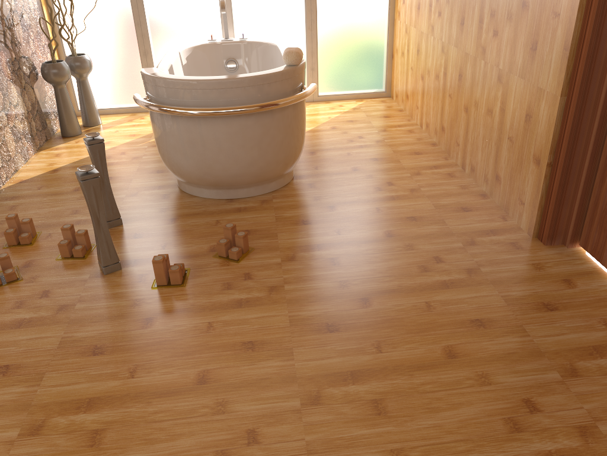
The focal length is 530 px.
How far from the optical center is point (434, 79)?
3.55 meters

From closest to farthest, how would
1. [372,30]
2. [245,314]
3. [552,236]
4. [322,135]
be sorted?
1. [245,314]
2. [552,236]
3. [322,135]
4. [372,30]

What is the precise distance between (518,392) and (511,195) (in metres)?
1.24

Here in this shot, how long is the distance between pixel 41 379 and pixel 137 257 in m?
0.77

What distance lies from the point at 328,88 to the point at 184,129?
91.4 inches

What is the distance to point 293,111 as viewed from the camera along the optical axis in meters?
2.73

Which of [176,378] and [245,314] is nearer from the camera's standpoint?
[176,378]

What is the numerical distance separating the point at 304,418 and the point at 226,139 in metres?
1.50

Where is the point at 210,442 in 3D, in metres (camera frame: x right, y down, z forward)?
(-0.27, 0.61, 1.50)

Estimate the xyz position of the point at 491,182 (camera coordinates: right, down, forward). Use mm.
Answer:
(1005, -242, 2808)

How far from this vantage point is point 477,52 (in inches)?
112

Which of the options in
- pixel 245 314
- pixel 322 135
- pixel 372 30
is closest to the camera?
pixel 245 314

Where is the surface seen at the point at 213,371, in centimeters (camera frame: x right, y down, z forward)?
(-30, 48, 174)

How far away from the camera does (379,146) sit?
141 inches

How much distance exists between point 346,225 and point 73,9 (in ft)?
9.22

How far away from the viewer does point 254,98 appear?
253cm

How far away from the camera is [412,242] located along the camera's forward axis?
2.44 m

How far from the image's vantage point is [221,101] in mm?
2501

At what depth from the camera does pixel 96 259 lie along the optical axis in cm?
240

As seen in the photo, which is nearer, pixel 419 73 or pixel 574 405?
pixel 574 405

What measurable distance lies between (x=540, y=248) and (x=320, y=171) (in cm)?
137

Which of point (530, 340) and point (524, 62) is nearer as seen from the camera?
point (530, 340)

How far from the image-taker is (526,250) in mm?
2343
